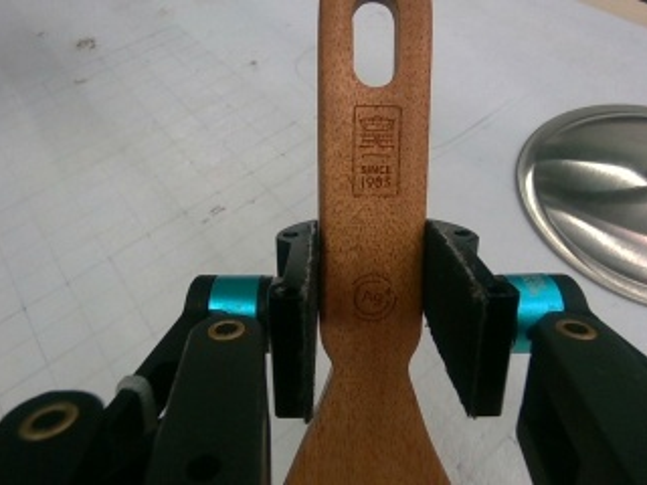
[request] Which lies at a shorter distance from the camera: the point at [455, 403] or the point at [11, 49]?
[reply] the point at [455, 403]
[request] Given the point at [19, 29] and the point at [126, 285], return the one closer to the camera.
[reply] the point at [126, 285]
[request] Find how much deeper the point at [253, 47] is than the point at [625, 393] in this image. No need to be exact. Spell it out.
[reply] three hundred one millimetres
